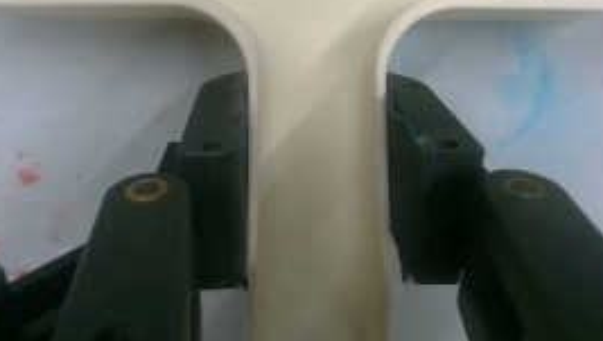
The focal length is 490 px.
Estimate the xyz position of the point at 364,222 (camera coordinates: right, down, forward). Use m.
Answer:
(0.013, 0.010, 0.101)

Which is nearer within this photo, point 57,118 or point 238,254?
point 238,254

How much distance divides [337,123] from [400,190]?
0.98 inches

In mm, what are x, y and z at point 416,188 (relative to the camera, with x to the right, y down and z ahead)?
(17, 3, 73)

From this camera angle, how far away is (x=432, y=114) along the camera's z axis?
0.259 ft

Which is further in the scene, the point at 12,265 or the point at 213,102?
the point at 12,265

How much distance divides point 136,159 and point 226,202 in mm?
48

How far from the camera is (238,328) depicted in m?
0.102

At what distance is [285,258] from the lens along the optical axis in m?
0.101

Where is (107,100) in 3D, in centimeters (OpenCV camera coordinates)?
(-4.3, -1.5, 10.6)

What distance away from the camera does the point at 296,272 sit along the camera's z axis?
0.333ft

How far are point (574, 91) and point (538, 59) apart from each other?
0.011m

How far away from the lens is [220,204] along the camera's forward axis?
2.67 inches

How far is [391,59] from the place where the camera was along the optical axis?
0.102 m

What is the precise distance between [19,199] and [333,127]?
0.230 ft

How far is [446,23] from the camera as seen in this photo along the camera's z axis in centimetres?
10.7

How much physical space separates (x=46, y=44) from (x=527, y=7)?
0.322 ft

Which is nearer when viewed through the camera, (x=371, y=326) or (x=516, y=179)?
(x=516, y=179)

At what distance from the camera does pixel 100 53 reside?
10.6 centimetres

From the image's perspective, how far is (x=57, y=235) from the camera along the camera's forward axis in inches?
4.19

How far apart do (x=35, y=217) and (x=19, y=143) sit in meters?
0.017
